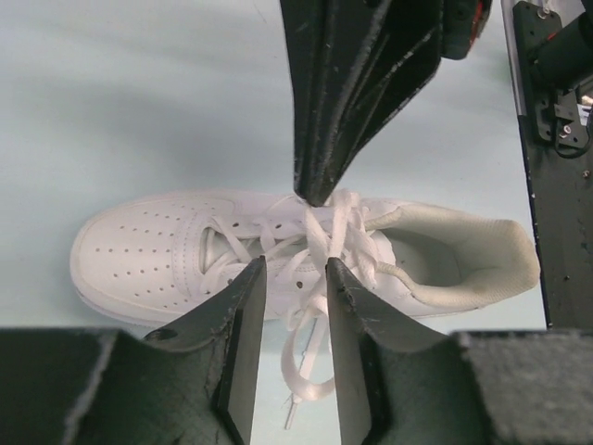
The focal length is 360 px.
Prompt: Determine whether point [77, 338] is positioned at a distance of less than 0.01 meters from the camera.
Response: No

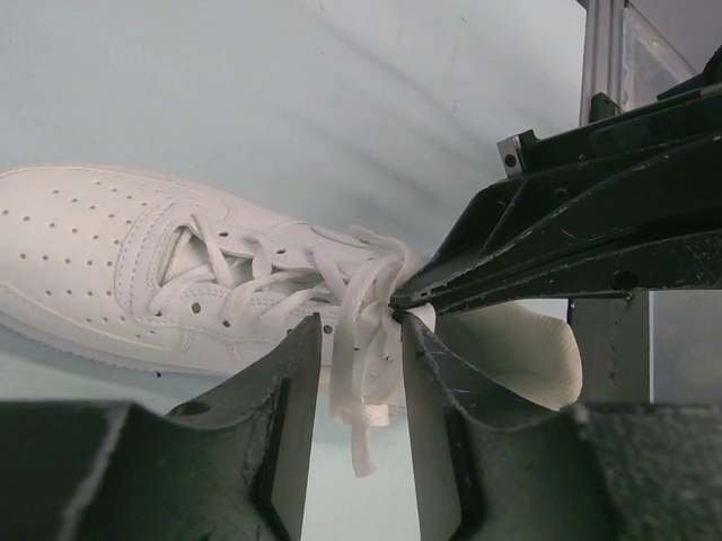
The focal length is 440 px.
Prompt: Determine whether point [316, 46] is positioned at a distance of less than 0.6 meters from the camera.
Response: Yes

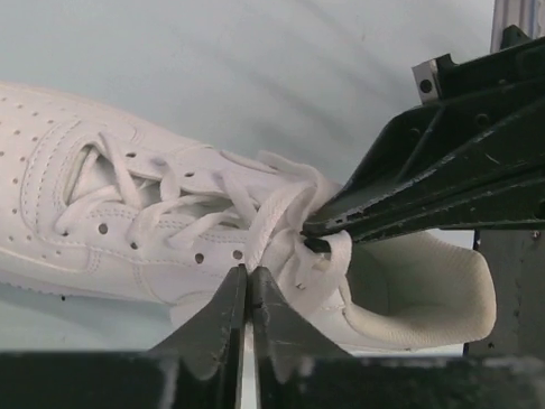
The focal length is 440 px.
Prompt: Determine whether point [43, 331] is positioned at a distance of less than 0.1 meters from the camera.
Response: No

